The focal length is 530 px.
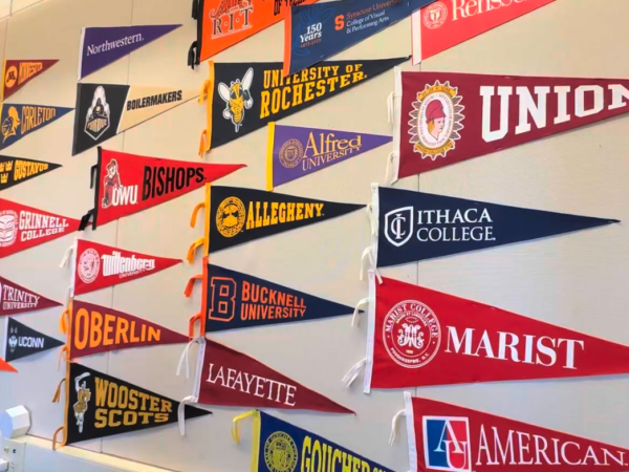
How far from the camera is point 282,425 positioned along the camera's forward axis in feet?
4.32

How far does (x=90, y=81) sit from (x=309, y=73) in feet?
2.78

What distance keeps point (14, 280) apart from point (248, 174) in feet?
3.41

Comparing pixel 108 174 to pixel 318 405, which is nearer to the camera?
pixel 318 405

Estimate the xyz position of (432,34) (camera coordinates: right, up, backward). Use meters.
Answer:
(0.27, 0.47, -1.22)

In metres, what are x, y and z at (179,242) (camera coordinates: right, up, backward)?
(-0.39, -0.02, -1.52)

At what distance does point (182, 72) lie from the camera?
1575 millimetres

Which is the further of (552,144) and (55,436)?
(55,436)

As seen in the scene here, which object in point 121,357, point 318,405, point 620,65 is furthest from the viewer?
point 121,357

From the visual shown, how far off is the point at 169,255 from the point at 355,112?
0.67m

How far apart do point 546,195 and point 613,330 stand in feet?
0.95

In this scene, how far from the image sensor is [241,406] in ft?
4.53

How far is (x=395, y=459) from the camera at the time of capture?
1.18 meters

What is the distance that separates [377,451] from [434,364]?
242mm

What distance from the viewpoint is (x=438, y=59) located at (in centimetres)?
121

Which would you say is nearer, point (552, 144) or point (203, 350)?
point (552, 144)

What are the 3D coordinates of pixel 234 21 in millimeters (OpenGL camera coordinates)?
(-226, 604, -1493)

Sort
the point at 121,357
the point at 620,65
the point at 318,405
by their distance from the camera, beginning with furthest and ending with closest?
the point at 121,357 → the point at 318,405 → the point at 620,65

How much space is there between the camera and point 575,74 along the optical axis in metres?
1.07

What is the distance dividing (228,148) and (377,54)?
0.48 m

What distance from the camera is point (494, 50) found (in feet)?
3.78

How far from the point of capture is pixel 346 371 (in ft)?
4.09

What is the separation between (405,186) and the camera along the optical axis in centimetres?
122
